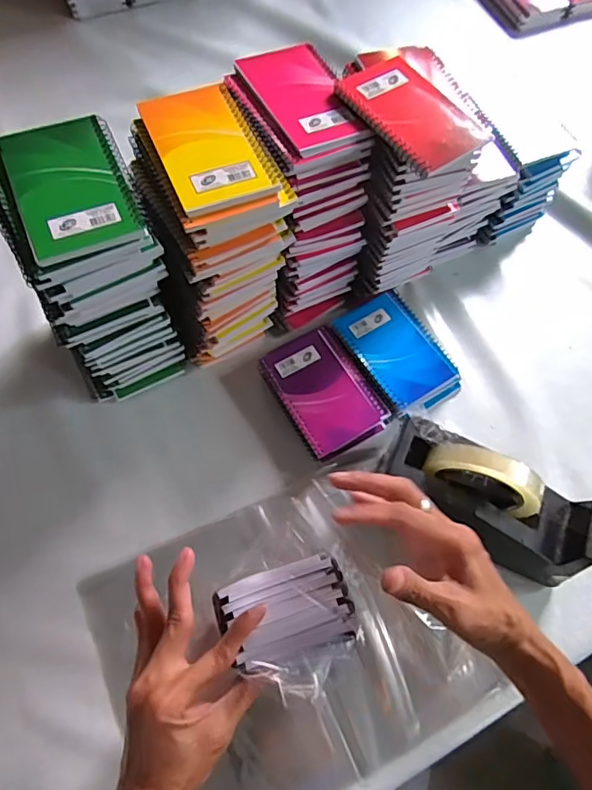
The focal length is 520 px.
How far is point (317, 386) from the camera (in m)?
0.56
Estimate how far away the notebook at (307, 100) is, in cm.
47.6
